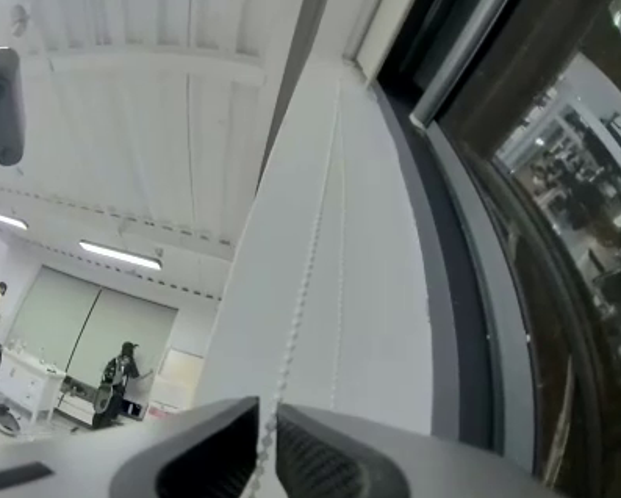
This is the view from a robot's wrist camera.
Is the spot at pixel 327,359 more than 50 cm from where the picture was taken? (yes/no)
No
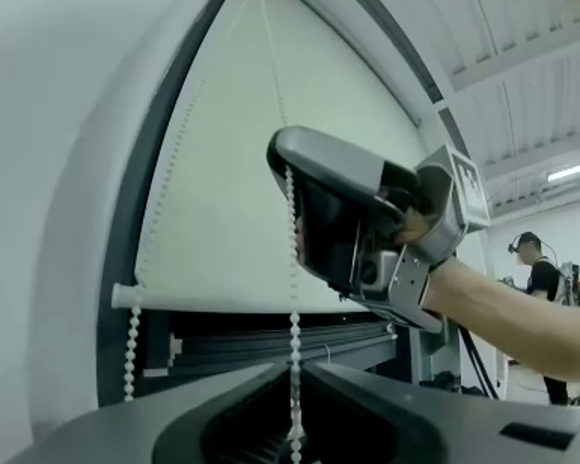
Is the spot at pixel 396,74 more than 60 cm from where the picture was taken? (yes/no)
Yes
